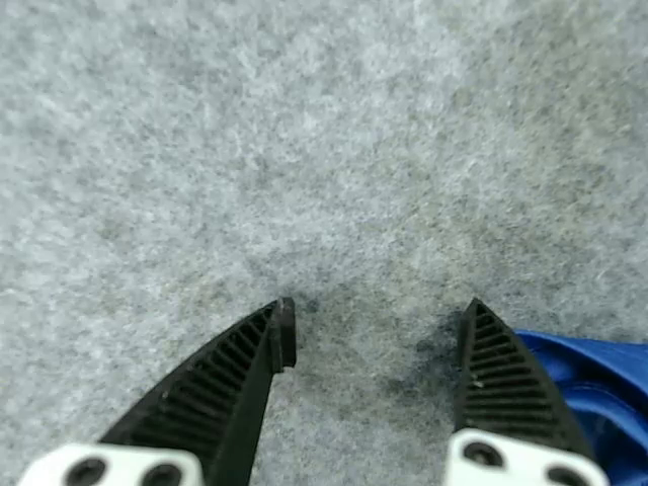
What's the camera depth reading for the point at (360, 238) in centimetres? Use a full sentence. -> Measured from the camera, the point at (360, 238) is 11.5 cm away.
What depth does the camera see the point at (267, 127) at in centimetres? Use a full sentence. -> In this image, the depth of the point at (267, 127) is roughly 10.6 cm.
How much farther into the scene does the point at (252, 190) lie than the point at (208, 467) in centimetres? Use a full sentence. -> The depth offset of the point at (252, 190) relative to the point at (208, 467) is 3.6 cm.
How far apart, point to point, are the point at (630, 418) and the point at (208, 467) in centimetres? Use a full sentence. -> Taking depth into account, the point at (630, 418) and the point at (208, 467) are 8.7 cm apart.
